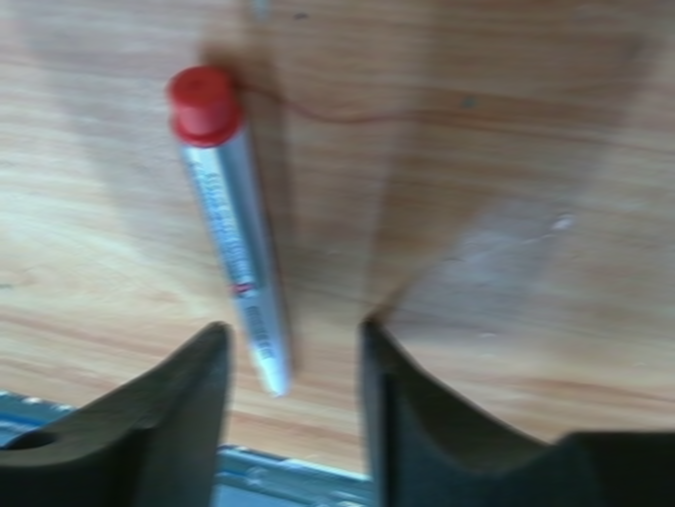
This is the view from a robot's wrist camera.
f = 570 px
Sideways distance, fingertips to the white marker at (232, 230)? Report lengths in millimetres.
left: 11 mm

